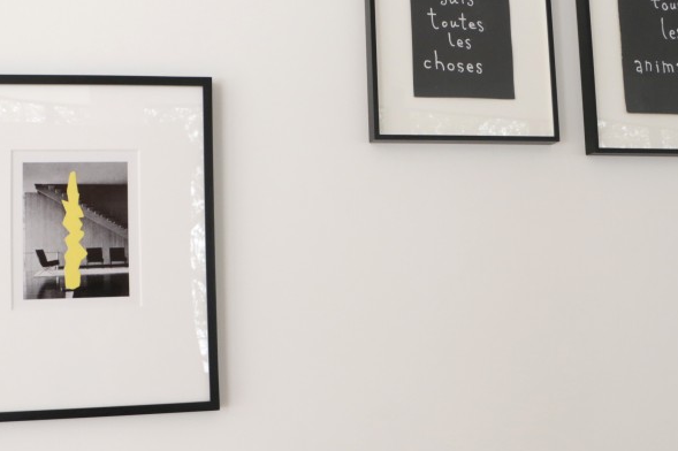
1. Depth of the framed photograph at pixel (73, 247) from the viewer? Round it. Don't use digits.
five feet
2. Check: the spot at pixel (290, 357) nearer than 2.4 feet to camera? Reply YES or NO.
NO
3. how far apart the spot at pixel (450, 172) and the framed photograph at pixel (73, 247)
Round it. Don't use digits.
two feet
